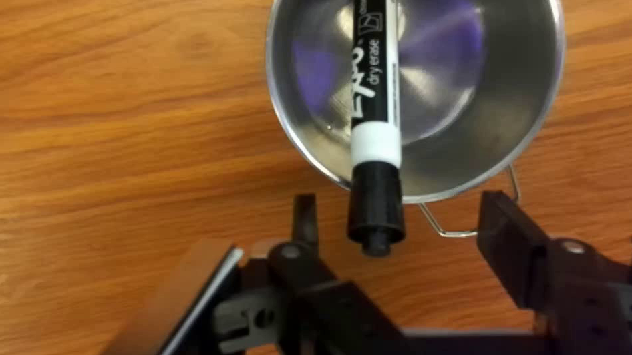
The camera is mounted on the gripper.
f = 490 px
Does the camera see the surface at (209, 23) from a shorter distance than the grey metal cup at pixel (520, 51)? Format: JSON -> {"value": false}
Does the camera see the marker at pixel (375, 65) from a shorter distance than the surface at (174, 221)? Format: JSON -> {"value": true}
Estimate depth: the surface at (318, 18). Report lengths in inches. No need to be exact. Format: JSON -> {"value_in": 8}
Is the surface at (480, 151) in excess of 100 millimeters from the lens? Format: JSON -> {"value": true}
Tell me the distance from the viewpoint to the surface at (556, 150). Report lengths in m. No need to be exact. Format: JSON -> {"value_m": 0.24}
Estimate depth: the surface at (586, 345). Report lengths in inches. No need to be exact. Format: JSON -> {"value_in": 3}
